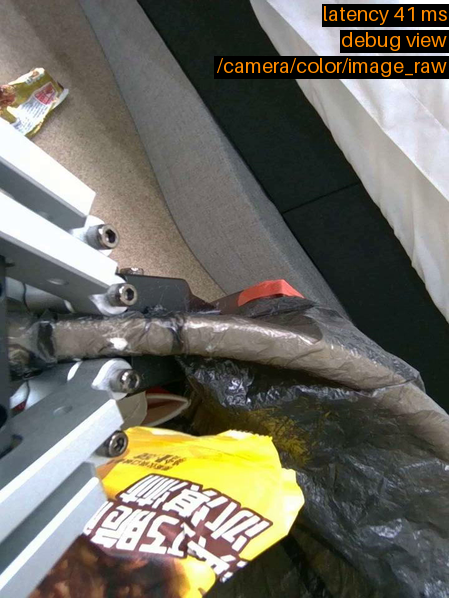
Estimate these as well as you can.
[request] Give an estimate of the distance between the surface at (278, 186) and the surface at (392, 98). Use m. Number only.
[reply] 0.19
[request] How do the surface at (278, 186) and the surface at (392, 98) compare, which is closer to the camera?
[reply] surface at (392, 98)
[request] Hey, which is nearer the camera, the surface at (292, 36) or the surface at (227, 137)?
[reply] surface at (292, 36)
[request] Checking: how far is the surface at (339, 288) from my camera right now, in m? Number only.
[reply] 0.49
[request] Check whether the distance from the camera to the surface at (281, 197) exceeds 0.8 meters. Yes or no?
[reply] no
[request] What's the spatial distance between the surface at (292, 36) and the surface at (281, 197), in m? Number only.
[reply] 0.19
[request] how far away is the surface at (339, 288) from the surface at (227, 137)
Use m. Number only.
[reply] 0.27
